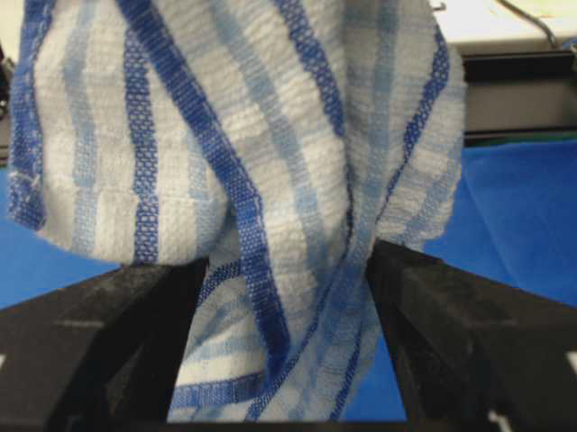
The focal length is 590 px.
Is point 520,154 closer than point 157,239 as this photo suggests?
No

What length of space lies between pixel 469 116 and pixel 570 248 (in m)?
0.212

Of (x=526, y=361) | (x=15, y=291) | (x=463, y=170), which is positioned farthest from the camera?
(x=463, y=170)

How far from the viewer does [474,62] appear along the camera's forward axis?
69.1 cm

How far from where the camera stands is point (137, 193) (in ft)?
0.347

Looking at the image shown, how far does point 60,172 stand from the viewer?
0.104 meters

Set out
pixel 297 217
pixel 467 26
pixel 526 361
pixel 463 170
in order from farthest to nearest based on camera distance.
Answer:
pixel 467 26 → pixel 463 170 → pixel 297 217 → pixel 526 361

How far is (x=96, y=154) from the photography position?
104mm

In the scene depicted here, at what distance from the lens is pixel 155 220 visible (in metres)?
0.105

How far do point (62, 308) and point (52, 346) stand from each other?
14mm

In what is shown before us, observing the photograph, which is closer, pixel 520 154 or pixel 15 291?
pixel 15 291

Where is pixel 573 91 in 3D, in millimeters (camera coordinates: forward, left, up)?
(661, -326, 152)

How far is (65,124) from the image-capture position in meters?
0.103

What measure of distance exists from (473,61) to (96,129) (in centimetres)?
66.5

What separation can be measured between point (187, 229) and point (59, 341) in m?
0.033

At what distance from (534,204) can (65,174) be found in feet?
1.568

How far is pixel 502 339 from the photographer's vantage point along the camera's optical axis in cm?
8.0

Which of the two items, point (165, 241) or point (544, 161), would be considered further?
point (544, 161)

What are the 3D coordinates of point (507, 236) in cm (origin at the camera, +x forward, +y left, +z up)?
(48.2, -18.2, -0.9)

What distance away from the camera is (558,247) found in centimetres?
46.9

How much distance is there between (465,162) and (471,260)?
13.1cm

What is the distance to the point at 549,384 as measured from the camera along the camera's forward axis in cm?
7.1

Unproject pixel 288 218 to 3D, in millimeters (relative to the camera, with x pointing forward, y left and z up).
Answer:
(107, -1, 1)
